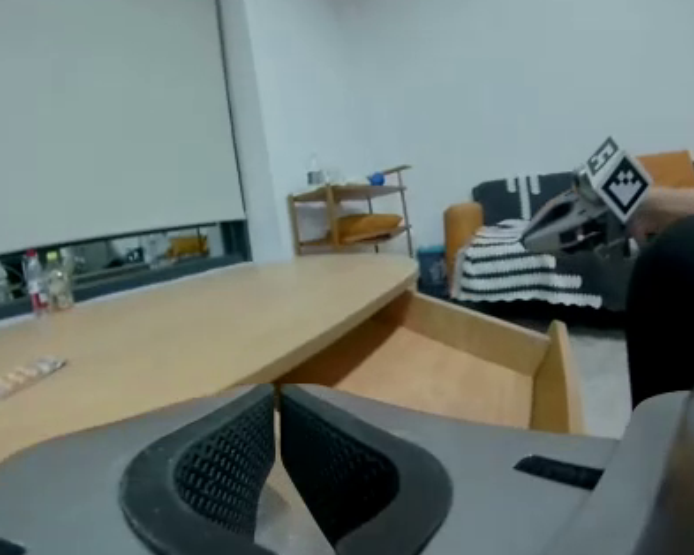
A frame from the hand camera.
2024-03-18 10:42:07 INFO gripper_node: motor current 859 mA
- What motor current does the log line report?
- The log line reports a motor current of 859 mA.
- Give me the range from the camera to the tabletop seen at (105, 370).
- 17 centimeters
- What distance is there between the drawer seen at (449, 370) and the tabletop seen at (105, 370)?
- 42 centimeters
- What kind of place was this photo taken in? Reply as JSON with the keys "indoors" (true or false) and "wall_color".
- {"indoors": true, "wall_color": "white"}
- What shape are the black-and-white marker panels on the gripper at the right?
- The marker panels are square.
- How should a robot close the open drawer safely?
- Push its front panel gently and evenly inward, making sure no fingers or objects are in the way.
